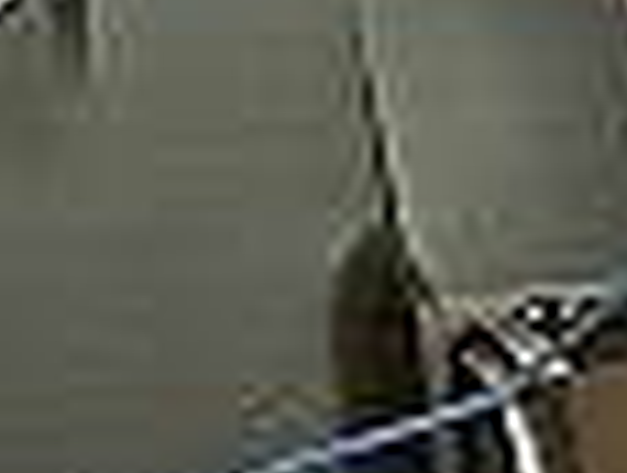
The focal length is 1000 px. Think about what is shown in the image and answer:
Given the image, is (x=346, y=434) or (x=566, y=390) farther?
(x=346, y=434)

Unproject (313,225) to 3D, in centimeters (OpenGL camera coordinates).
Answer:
(0.1, 0.5, -42.9)

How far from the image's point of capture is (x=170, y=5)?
0.451 m

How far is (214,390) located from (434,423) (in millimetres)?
94

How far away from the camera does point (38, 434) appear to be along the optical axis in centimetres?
39.2

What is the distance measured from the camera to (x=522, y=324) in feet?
1.217

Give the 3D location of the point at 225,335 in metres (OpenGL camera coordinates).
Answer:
(-0.035, -0.040, -0.410)

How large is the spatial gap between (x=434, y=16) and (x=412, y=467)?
24.5cm

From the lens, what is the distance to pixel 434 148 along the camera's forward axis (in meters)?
0.491

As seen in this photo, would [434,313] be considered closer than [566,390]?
No

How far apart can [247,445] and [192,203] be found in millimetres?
103

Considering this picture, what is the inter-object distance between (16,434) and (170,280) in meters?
0.083

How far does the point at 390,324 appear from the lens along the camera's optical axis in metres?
0.419

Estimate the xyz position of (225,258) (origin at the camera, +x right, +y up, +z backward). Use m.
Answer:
(-0.036, -0.009, -0.420)

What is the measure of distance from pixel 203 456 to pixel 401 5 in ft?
0.845

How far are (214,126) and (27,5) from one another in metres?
0.095

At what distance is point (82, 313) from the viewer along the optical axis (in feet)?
1.334

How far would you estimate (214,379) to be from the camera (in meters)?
0.404

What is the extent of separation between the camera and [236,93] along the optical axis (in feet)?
1.457

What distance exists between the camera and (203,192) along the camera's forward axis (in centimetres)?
42.8
